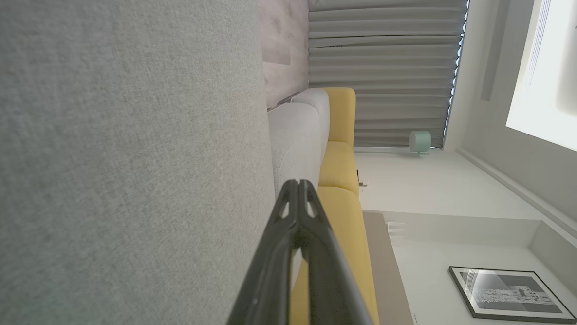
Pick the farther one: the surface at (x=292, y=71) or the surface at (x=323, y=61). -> the surface at (x=323, y=61)
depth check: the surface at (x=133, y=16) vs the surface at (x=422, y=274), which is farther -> the surface at (x=422, y=274)
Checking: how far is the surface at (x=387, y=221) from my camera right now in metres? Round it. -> about 2.0 m
